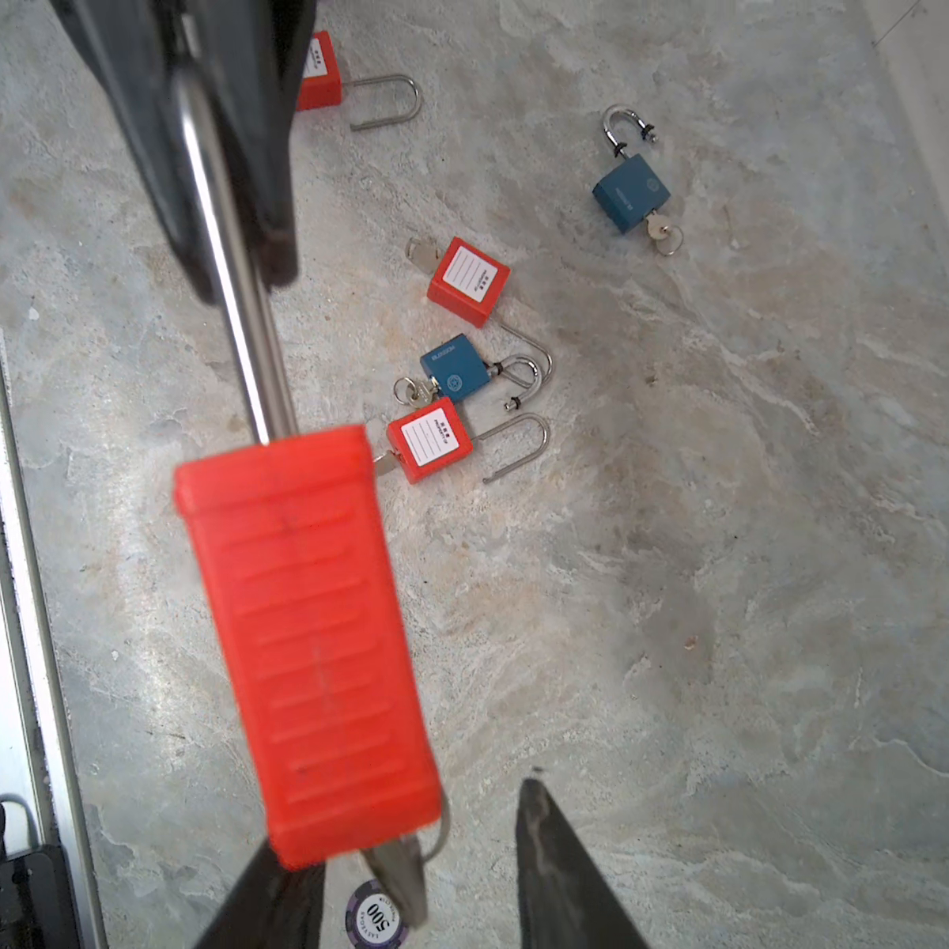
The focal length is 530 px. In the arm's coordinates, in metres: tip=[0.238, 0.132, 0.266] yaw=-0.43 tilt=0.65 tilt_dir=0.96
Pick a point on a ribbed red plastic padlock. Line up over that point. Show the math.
Ribbed red plastic padlock: at (279, 505)
Spot straight below the gripper: (401, 817)
Gap right in the picture ≈ -0.019 m
Gap up in the picture ≈ 0.044 m
Picture right, in the arm's axes = (cos(yaw), sin(yaw)) = (cos(-0.43), sin(-0.43)) = (0.909, -0.417)
Picture up, in the arm's axes = (-sin(yaw), cos(yaw)) = (0.417, 0.909)
Move = gap right × picture right + gap up × picture up = -0.019 × (0.909, -0.417) + 0.044 × (0.417, 0.909) = (0.001, 0.048) m
Target = tip + move = (0.238, 0.132) + (0.001, 0.048) = (0.239, 0.180) m
Distance to move = √(0.001² + 0.048²) = 0.048 m
Lined up already (within 0.02 m)? 0.048 ≥ 0.02, so no
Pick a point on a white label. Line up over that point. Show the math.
White label: at (469, 274)
Spot straight below the gripper: (401, 817)
Gap right in the picture ≈ 0.077 m
Gap up in the picture ≈ 0.247 m
Picture right, in the arm's axes = (cos(yaw), sin(yaw)) = (cos(-0.43), sin(-0.43)) = (0.909, -0.417)
Picture up, in the arm's axes = (-sin(yaw), cos(yaw)) = (0.417, 0.909)
Move = gap right × picture right + gap up × picture up = 0.077 × (0.909, -0.417) + 0.247 × (0.417, 0.909) = (0.173, 0.192) m
Target = tip + move = (0.238, 0.132) + (0.173, 0.192) = (0.411, 0.324) m
Distance to move = √(0.173² + 0.192²) = 0.258 m
Lined up already (within 0.02 m)? 0.258 ≥ 0.02, so no
